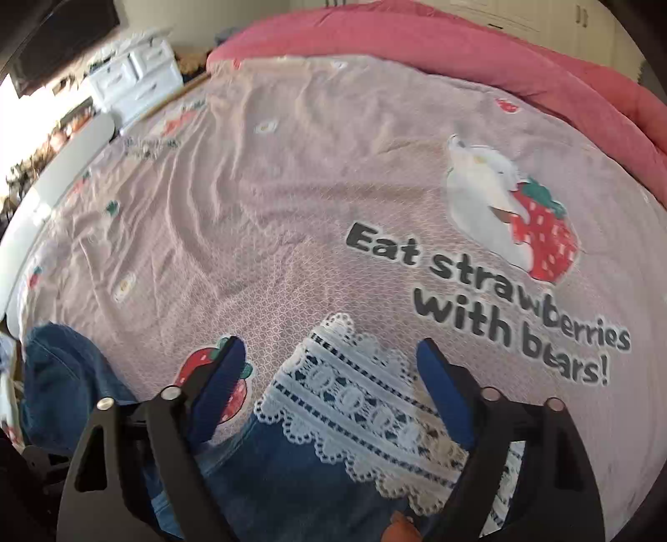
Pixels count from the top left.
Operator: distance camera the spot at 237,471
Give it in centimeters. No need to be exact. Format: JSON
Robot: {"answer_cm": 11}
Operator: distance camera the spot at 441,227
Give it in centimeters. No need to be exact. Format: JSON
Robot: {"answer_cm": 18}
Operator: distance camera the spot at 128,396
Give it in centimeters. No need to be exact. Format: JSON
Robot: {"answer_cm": 14}
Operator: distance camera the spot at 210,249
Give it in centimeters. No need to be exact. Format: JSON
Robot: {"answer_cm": 20}
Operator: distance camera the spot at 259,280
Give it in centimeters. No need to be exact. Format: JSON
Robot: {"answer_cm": 18}
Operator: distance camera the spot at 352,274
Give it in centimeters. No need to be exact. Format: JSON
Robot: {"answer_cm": 17}
